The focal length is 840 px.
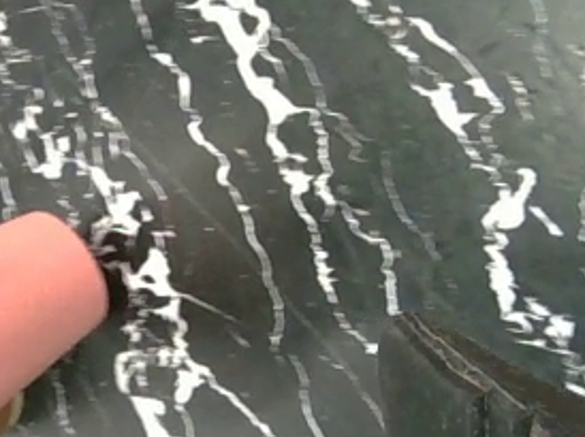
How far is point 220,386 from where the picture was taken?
0.357 m

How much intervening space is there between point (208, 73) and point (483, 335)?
0.488 feet

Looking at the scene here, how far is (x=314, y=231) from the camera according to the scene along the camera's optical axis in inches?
12.66

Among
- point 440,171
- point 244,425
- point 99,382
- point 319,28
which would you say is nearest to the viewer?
point 440,171

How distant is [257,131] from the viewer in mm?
333

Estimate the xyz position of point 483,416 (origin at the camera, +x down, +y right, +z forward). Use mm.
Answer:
(24, 23, 105)

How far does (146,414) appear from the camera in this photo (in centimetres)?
38.5

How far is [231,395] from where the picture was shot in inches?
13.95

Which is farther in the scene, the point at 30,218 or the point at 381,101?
the point at 30,218

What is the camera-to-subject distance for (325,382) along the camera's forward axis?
0.326 metres

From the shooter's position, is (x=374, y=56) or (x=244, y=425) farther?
(x=244, y=425)

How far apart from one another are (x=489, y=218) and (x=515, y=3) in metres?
0.068

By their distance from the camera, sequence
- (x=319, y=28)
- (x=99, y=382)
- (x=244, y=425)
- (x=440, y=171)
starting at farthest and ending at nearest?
(x=99, y=382) > (x=244, y=425) > (x=319, y=28) > (x=440, y=171)

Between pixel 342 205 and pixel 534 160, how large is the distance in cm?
7.1

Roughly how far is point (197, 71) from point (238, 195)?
0.179ft

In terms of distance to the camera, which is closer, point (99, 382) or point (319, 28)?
point (319, 28)

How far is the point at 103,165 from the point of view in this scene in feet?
1.262

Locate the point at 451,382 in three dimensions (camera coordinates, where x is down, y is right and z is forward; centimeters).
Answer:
(2.2, 2.1, 11.6)

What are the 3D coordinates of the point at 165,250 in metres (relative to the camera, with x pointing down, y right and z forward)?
(0.014, -0.056, 0.368)

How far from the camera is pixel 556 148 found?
0.269 m

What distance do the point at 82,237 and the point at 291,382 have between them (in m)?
0.131

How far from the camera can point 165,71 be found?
0.357 m

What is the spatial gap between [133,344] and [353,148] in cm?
14.9
